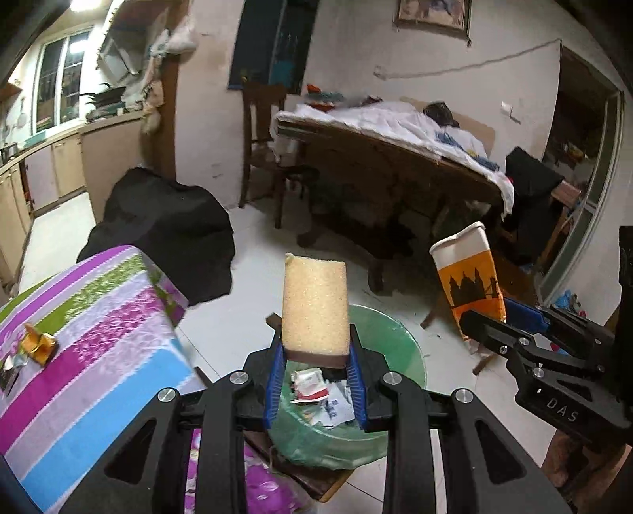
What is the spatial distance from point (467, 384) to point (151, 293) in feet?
3.718

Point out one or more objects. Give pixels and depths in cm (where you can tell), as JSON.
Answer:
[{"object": "yellow sponge", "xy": [315, 308], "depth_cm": 10.8}, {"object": "striped tablecloth", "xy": [91, 356]}, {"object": "green-lined trash bin", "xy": [400, 348], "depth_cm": 38.7}]

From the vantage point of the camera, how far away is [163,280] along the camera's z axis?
1.675 ft

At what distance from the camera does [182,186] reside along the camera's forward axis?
121.1cm

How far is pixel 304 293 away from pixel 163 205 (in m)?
1.200

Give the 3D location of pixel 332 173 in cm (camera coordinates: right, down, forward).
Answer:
(6.4, -38.2, 91.2)

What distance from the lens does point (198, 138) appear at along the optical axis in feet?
3.912

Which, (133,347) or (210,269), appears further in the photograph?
(210,269)

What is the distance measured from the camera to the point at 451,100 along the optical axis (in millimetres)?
1173

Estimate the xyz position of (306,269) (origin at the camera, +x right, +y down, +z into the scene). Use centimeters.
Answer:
(-0.5, 0.0, 11.9)

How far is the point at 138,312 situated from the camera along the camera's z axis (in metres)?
0.298

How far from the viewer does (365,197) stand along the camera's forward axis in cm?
118.3

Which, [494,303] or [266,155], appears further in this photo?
[266,155]

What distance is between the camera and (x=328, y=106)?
4.833 ft

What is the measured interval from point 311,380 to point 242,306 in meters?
0.727

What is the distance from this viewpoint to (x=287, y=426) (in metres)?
0.250

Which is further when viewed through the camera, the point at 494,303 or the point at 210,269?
the point at 210,269

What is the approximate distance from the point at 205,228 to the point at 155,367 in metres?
1.028
